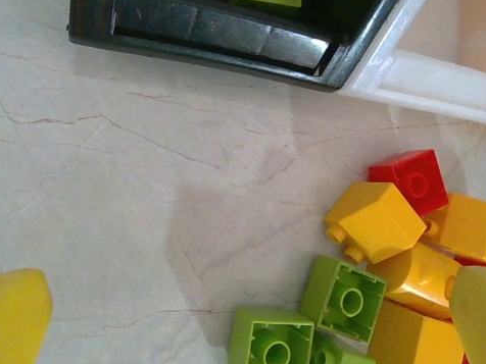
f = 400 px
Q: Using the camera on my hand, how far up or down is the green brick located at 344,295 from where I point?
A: Down: 79mm
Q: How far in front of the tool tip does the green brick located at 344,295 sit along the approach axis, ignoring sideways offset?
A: 70mm
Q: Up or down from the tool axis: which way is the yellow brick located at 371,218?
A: Down
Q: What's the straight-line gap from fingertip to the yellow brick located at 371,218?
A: 119mm
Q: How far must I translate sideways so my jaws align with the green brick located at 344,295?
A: Right: 46mm
